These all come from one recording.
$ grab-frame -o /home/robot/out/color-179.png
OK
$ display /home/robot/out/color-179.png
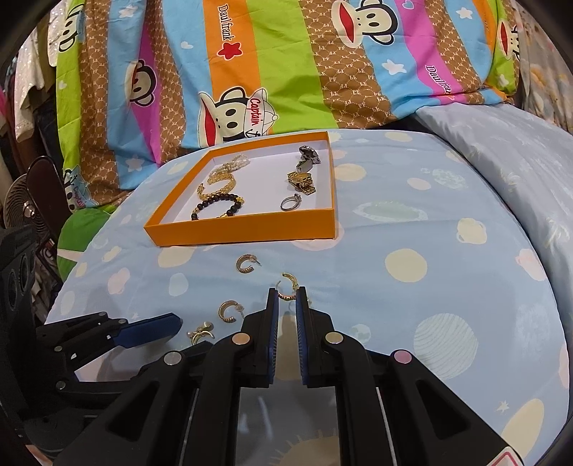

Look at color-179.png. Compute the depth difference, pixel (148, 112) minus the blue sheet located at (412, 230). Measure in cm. approx. 36.2cm
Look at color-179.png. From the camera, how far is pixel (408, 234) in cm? approx. 17.5cm
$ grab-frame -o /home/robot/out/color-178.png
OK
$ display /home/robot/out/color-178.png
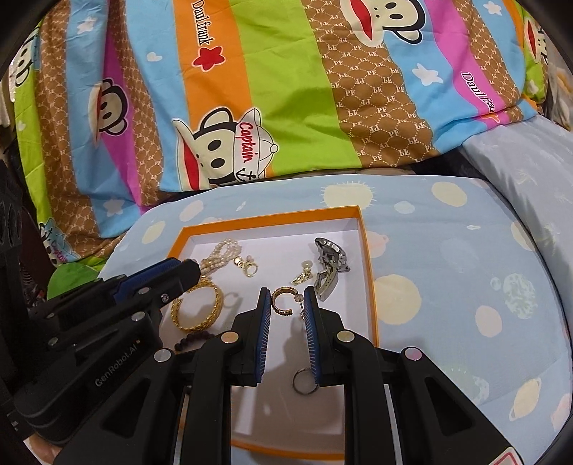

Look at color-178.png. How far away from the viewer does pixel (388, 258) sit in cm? approx. 18.8cm
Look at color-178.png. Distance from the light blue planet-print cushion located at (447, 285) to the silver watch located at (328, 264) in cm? approx. 11.0cm
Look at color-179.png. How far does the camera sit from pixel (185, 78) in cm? approx. 44.6cm
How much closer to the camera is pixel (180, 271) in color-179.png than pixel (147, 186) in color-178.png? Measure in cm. 24.2cm
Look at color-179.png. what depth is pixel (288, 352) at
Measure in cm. approx. 12.8cm
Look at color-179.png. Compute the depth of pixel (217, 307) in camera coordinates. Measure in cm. approx. 16.4cm
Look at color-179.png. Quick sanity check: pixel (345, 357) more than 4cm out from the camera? yes
